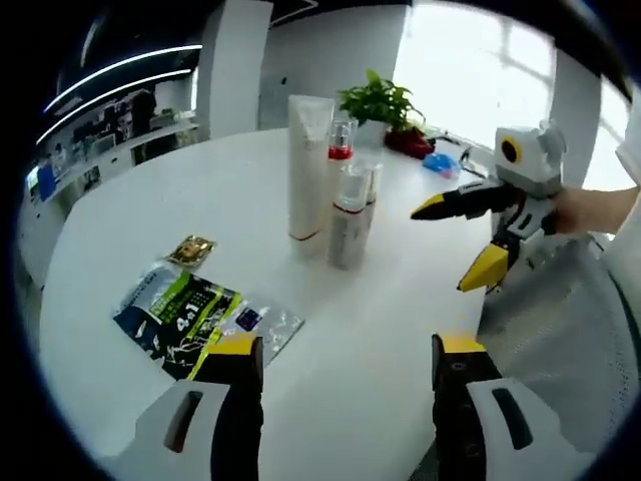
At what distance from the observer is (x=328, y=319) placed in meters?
0.203

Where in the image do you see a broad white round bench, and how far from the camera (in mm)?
(200, 199), 349 mm

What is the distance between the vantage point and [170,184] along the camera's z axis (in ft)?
1.303

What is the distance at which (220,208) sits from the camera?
13.03 inches

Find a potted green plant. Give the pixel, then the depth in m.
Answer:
[379,101], 0.781 m

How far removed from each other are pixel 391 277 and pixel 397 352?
0.102m

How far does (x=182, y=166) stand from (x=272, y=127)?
281.5 cm

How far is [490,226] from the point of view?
1.413 feet

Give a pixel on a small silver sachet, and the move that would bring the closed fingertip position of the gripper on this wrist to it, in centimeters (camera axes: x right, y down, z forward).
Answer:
(262, 323), offset (-7.2, 2.3, 6.2)

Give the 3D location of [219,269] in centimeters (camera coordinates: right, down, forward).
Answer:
(-14.8, 2.7, 22.9)

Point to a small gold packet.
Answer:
[189, 251]

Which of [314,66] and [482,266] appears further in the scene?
[314,66]

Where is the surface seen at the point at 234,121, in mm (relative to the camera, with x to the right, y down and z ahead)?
(-1340, -1584, 2100)

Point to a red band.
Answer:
(341, 154)

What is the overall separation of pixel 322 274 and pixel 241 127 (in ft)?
9.376

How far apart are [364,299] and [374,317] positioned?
0.025m

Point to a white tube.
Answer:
[307,165]

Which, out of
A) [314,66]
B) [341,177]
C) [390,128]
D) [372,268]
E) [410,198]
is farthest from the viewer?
[314,66]

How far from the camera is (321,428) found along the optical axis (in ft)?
0.389

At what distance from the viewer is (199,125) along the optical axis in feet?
6.308

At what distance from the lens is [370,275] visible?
10.22 inches

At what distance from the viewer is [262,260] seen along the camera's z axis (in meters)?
0.253

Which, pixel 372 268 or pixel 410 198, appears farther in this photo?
pixel 410 198
